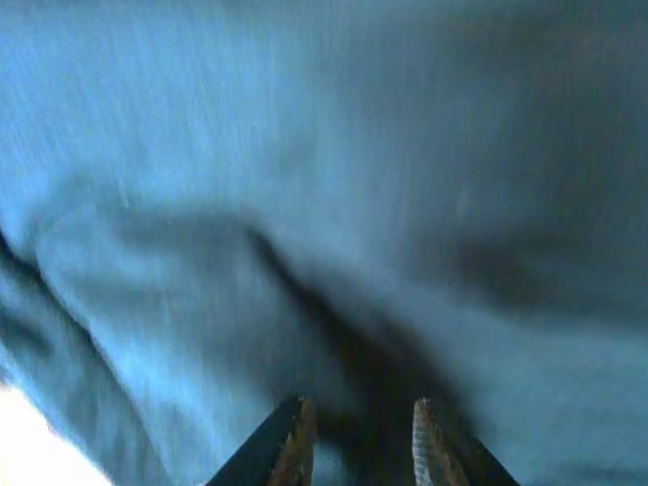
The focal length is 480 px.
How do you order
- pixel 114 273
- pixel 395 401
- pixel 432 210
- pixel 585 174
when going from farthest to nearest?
1. pixel 114 273
2. pixel 395 401
3. pixel 432 210
4. pixel 585 174

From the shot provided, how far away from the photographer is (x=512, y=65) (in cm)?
10.2

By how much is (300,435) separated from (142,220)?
11.3cm

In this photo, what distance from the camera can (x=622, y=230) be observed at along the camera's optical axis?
0.108 m

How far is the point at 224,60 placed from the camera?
0.129 meters

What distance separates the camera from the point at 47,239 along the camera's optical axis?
0.626ft

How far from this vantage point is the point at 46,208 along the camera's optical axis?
0.186 meters

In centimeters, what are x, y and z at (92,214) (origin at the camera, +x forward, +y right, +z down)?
(17.9, -8.4, -1.0)

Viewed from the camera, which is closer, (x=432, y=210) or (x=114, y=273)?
(x=432, y=210)

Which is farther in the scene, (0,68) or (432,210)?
(0,68)

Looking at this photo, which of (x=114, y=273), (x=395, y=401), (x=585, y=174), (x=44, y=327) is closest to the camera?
(x=585, y=174)

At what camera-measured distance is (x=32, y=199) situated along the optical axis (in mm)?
186

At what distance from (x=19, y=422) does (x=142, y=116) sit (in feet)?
0.758

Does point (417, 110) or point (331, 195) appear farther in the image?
point (331, 195)

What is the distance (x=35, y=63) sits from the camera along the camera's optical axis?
15.5 cm

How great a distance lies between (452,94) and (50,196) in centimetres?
15.0

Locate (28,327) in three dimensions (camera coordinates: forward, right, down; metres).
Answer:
(0.197, -0.117, 0.034)

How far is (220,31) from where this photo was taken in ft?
0.409

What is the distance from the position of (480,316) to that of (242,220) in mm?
80

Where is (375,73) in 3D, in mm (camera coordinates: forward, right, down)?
(115, 13, -41)

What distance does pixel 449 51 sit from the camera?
4.17 inches

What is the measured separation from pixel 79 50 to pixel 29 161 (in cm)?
5.4

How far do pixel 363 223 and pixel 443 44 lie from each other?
53mm
